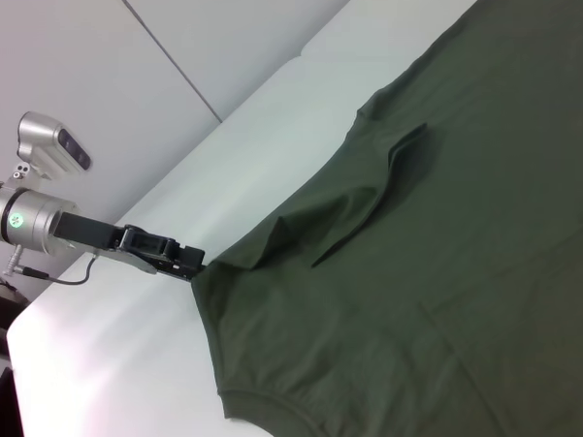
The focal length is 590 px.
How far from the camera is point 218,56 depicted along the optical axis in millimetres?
918

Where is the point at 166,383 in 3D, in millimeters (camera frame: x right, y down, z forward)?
(-112, 148, 531)

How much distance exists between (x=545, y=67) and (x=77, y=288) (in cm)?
62.7

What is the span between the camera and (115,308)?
690 millimetres

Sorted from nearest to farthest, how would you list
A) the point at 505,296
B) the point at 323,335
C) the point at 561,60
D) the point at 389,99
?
the point at 505,296
the point at 323,335
the point at 561,60
the point at 389,99

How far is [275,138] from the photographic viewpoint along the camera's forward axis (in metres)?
0.765

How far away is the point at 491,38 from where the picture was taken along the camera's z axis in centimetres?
62.0

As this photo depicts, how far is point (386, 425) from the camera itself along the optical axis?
360 mm

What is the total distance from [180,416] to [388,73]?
0.451m

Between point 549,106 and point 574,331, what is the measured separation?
225mm

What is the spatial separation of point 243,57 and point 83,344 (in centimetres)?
50.3

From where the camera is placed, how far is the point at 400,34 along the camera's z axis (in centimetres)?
76.2

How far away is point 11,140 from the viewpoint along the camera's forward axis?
0.820m

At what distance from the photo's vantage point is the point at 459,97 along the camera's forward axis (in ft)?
1.882

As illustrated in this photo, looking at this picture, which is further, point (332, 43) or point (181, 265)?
point (332, 43)

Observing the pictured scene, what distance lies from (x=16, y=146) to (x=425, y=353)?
672 millimetres

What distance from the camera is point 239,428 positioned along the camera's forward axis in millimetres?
438

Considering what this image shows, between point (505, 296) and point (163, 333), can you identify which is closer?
point (505, 296)

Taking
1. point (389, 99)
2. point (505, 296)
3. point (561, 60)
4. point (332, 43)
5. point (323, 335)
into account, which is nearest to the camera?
point (505, 296)

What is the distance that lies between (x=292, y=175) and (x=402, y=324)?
11.55 inches

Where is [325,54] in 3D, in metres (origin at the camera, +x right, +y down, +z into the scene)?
(0.050, -0.242, 0.871)

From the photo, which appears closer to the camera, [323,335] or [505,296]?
[505,296]

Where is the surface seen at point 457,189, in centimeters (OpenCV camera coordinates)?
(13.5, -2.4, 47.8)
